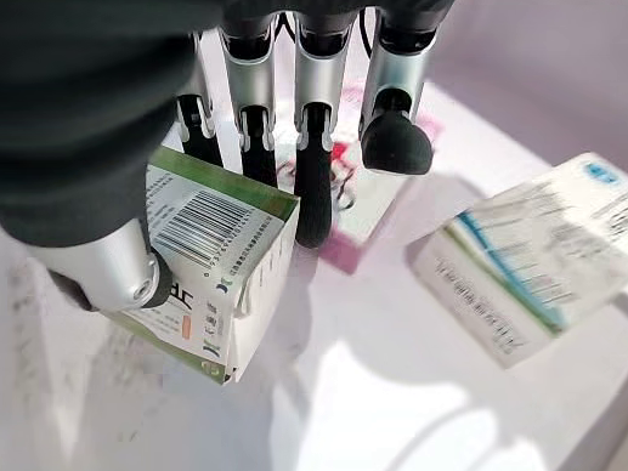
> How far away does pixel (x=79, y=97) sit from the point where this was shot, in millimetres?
~40 mm
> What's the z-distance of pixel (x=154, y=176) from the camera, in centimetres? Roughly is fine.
~12 cm
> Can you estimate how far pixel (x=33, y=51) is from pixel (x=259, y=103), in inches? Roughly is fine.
~4 in
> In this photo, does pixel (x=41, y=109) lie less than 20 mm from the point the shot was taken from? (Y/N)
N
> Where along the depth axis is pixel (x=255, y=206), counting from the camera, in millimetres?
~114 mm
